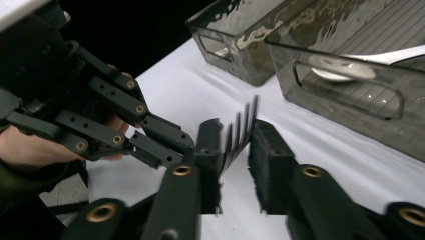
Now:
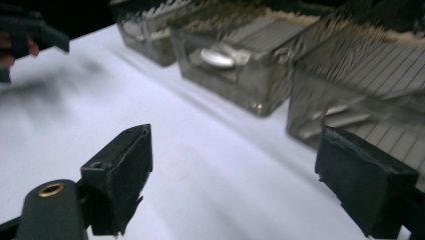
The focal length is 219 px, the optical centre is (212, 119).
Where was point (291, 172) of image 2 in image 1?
out of view
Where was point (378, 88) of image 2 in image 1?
out of view
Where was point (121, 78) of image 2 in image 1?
[210, 106]
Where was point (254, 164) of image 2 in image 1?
out of view
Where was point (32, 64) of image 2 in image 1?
hidden
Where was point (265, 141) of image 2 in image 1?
out of view
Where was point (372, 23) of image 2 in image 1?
out of view
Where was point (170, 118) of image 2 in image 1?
hidden
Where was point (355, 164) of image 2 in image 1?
on the gripper
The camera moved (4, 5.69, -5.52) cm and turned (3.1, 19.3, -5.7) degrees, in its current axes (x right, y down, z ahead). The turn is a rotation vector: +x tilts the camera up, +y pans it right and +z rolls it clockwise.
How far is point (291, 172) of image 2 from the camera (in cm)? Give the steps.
Same point in image 1: out of view, so can't triangulate
Estimated depth ≈ 18.5 cm
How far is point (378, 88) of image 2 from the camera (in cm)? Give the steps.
Same point in image 1: out of view, so can't triangulate
Estimated depth ≈ 24.4 cm
